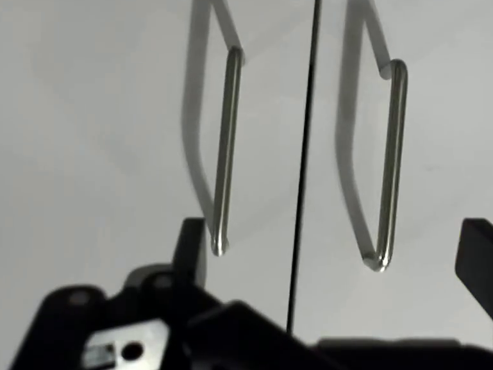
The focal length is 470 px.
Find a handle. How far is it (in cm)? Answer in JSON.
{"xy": [376, 258], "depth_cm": 24.2}
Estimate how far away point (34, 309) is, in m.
0.256
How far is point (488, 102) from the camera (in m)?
0.255
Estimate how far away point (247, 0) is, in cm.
26.3
